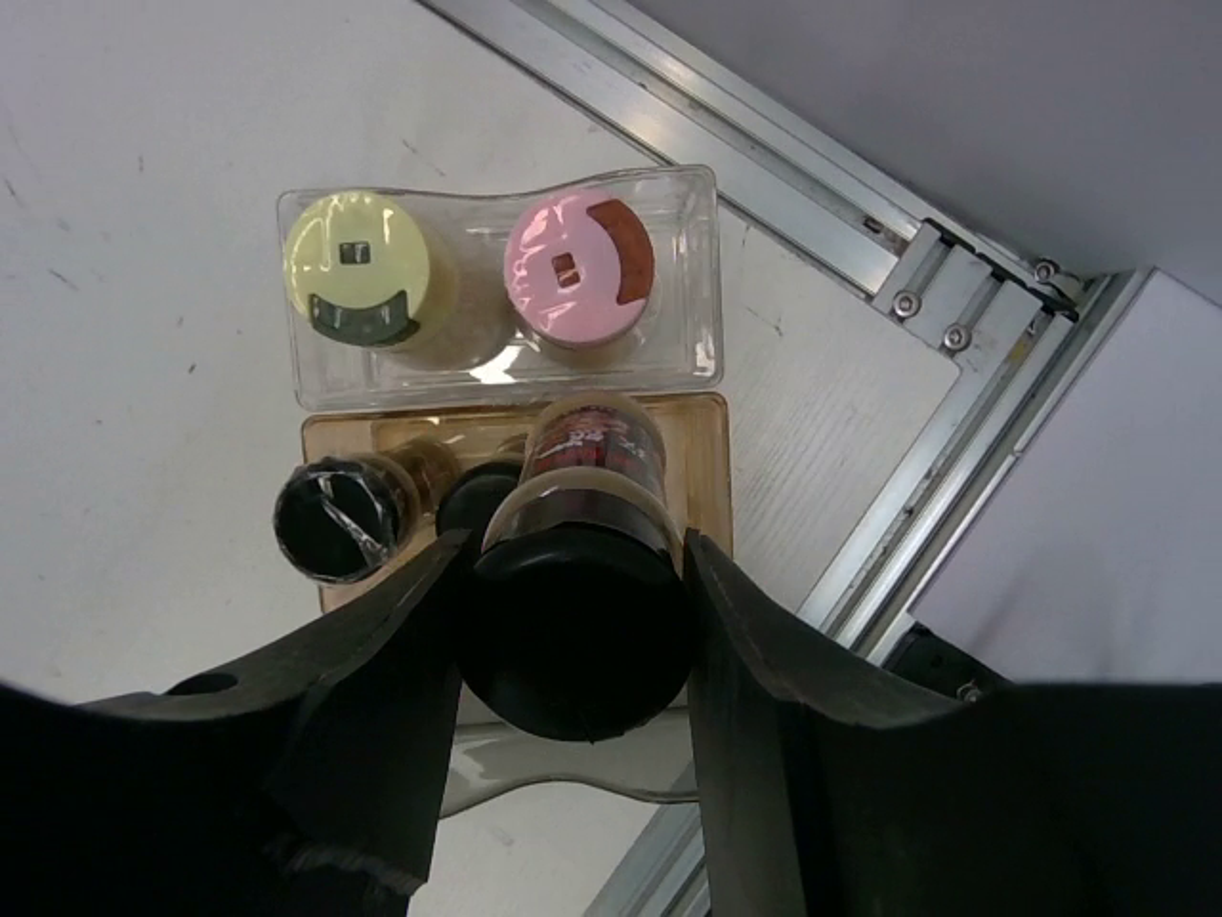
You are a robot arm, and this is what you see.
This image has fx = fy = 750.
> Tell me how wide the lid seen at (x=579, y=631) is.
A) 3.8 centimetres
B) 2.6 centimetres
A
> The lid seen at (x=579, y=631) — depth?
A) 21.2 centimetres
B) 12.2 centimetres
B
